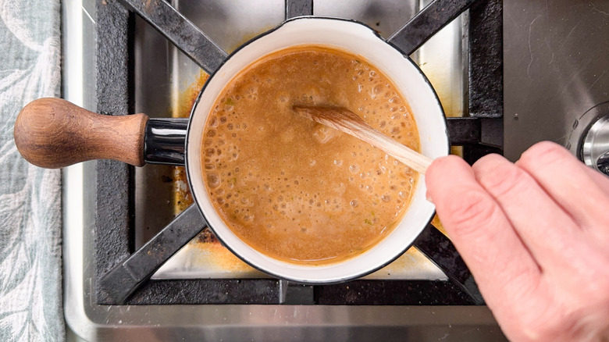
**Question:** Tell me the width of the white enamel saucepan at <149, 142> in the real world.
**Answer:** 4.4 inches.

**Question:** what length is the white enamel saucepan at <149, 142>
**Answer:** 8.8 inches.

